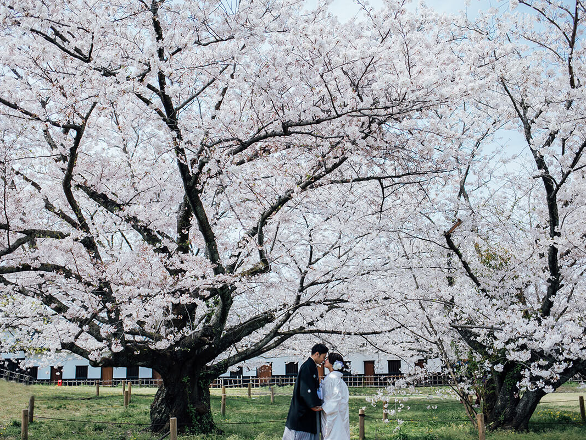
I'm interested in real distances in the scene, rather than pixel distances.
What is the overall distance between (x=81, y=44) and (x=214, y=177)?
2.43 meters

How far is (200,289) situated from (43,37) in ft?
14.5

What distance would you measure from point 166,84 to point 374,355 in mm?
23355

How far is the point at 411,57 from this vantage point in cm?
553

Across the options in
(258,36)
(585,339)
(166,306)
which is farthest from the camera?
(166,306)

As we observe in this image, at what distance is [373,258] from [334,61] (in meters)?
5.04

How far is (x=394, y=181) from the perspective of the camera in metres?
7.48

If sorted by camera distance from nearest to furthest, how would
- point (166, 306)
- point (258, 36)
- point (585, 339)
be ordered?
point (258, 36)
point (585, 339)
point (166, 306)

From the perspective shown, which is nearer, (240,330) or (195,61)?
(195,61)

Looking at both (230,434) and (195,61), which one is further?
(230,434)

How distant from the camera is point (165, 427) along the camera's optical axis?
31.5 feet

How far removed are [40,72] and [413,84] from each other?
5.62m

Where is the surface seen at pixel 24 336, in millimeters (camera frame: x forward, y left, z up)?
(10005, 5756, -2501)

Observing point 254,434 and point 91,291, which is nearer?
point 91,291

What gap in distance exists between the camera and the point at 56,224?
943cm

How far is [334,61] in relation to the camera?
18.4 ft

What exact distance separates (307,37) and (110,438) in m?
8.42

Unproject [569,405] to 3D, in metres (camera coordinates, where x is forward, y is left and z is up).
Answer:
(16.61, -9.71, -6.50)

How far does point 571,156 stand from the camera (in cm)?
692

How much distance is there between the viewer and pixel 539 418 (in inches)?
475

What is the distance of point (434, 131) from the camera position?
595 centimetres

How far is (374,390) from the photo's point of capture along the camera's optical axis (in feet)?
76.1

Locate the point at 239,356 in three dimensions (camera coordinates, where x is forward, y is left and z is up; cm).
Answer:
(1024, 118, -298)
